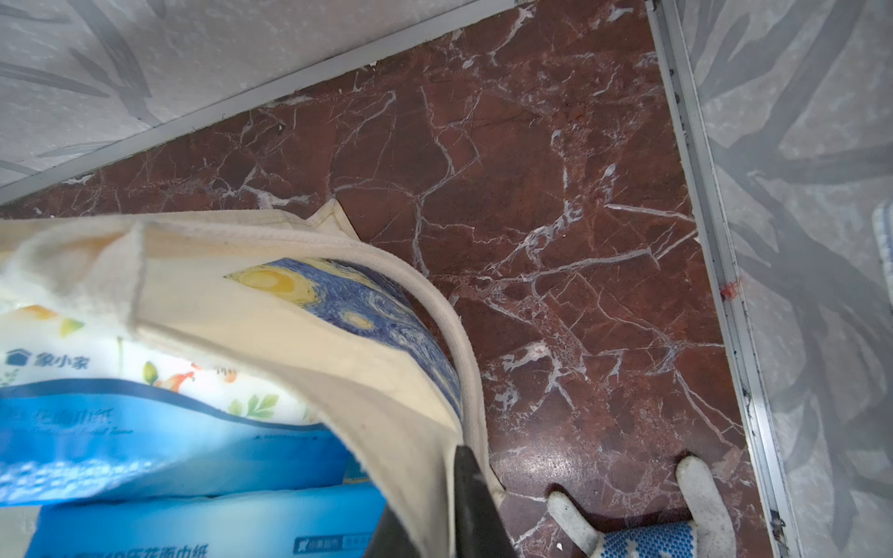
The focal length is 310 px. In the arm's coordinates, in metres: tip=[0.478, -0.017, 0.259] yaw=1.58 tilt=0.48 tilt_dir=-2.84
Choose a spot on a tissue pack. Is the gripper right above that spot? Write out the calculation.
Tissue pack: at (145, 435)
Going straight down, the gripper lands at: (439, 459)
Offset right in the image ~ -0.121 m
Offset up in the image ~ -0.007 m (measured in the arm's xy plane; from this camera angle, the point appears above the landing spot)
Image right, in the arm's axes = (cos(yaw), sin(yaw)) = (cos(1.58), sin(1.58)) = (-0.009, 1.000)
Image up, in the arm's axes = (-sin(yaw), cos(yaw)) = (-1.000, -0.009)
Move = offset right * image right + offset up * image up = -0.121 * (-0.009, 1.000) + (-0.007) * (-1.000, -0.009) = (0.008, -0.121) m
Target = tip + move = (0.478, -0.017) + (0.008, -0.121) = (0.486, -0.138) m
Distance to move = sqrt(0.008**2 + (-0.121)**2) = 0.121 m
Lined up (within 0.02 m)? 0.121 >= 0.02, so no
